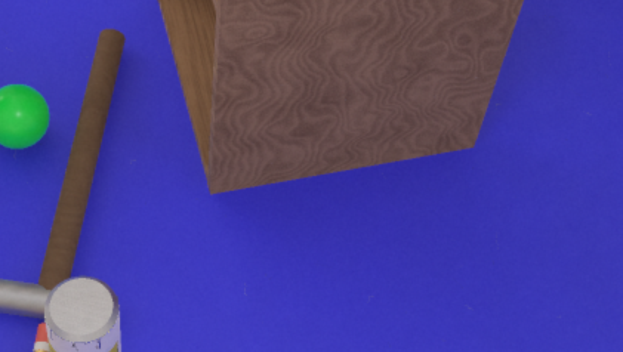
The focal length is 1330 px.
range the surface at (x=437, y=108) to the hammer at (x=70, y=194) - 31.9 cm
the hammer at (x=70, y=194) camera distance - 111.3 cm
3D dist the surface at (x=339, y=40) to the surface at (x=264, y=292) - 22.7 cm
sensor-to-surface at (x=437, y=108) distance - 113.9 cm
